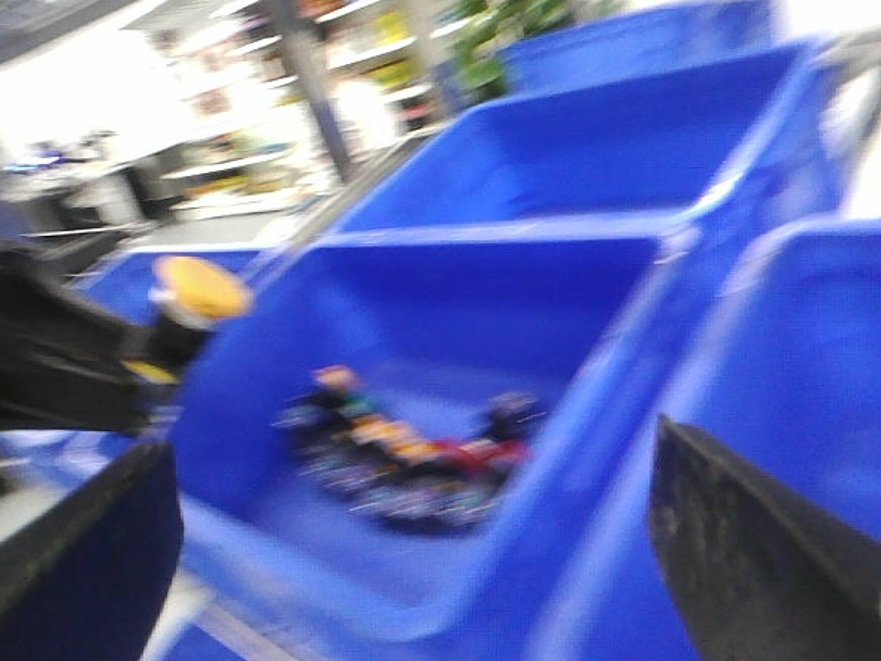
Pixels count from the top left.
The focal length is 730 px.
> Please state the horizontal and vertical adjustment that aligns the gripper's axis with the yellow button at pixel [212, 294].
Left 8.1cm, then down 3.9cm
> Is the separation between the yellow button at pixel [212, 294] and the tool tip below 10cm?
No
